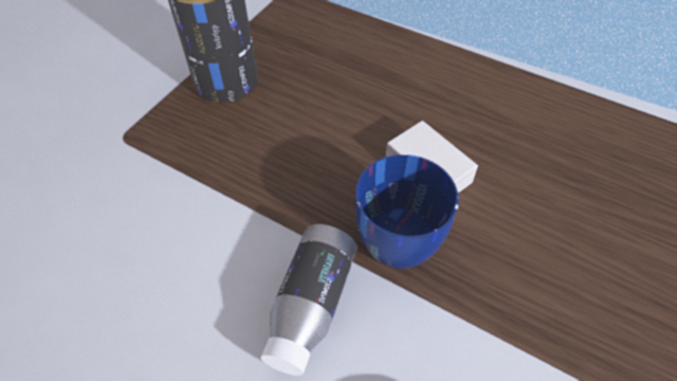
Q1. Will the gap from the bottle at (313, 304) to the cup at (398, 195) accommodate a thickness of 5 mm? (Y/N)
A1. Y.

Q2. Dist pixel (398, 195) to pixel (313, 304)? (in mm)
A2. Approximately 130 mm.

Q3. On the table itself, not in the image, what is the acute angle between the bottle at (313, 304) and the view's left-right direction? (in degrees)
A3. Approximately 72°.

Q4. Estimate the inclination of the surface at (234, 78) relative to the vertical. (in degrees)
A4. Approximately 0°.

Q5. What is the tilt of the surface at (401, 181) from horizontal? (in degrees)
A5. Approximately 84°.

